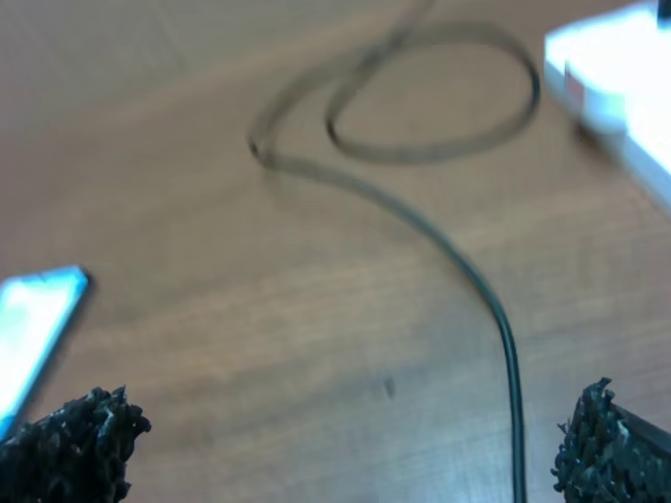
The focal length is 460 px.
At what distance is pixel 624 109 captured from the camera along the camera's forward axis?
0.22m

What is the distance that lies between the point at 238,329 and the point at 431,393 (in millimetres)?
113

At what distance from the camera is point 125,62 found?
21.22 inches

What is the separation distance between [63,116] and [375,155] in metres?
0.47

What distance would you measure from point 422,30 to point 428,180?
0.711ft

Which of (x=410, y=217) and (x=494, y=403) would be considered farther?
(x=410, y=217)

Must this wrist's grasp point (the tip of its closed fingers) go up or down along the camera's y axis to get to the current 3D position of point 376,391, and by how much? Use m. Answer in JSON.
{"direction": "down", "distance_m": 0.028}

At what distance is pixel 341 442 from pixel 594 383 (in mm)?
104

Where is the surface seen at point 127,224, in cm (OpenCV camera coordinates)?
(-16.3, -2.1, 36.1)

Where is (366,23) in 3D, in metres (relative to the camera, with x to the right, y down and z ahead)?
(0.034, -0.242, 0.475)

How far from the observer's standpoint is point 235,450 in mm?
205

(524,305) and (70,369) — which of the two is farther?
(70,369)

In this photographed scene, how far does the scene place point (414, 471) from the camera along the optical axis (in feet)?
0.57

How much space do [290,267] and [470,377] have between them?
0.12 meters

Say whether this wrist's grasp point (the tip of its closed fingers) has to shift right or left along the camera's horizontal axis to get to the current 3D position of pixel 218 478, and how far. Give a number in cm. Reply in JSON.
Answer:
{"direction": "left", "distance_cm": 5.4}

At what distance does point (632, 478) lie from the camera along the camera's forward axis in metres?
0.07

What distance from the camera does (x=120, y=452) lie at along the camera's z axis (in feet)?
0.30

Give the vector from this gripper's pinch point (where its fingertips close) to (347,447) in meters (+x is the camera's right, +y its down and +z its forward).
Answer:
(0.002, 0.048, 0.094)

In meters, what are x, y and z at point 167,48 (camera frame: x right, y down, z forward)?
(-0.195, -0.237, 0.530)

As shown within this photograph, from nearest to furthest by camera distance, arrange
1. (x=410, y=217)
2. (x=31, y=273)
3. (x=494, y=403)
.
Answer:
(x=494, y=403), (x=410, y=217), (x=31, y=273)

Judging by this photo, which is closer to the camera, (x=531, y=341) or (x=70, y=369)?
(x=531, y=341)

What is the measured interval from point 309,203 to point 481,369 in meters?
0.16

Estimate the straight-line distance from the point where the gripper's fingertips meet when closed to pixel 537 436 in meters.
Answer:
0.11

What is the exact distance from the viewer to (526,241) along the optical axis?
227mm

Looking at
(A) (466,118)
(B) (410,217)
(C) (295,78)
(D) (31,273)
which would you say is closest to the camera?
(B) (410,217)

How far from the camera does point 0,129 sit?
588 mm

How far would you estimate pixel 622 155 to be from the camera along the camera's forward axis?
0.23 meters
